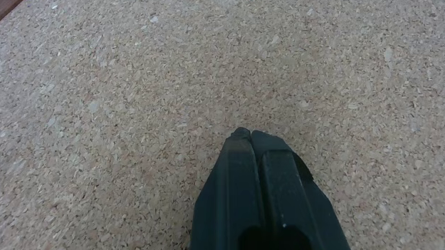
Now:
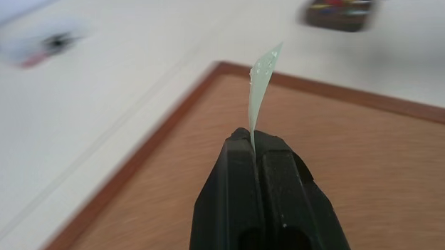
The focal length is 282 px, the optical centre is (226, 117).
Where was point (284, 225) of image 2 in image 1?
on the gripper
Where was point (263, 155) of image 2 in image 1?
on the gripper
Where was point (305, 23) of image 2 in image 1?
out of view
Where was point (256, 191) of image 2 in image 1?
on the gripper
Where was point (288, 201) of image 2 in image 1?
on the gripper
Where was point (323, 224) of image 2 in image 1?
on the gripper
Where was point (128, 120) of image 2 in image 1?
out of view
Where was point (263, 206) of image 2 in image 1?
on the gripper
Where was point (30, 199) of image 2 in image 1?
out of view
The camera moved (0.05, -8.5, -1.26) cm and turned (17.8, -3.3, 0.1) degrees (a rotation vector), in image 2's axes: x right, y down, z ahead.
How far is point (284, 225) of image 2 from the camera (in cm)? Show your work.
Same point in image 1: it moves with the camera, so can't triangulate
Depth by eye ≈ 5.6 cm
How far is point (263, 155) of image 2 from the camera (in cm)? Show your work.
Same point in image 1: it moves with the camera, so can't triangulate
Depth by eye ≈ 7.3 cm
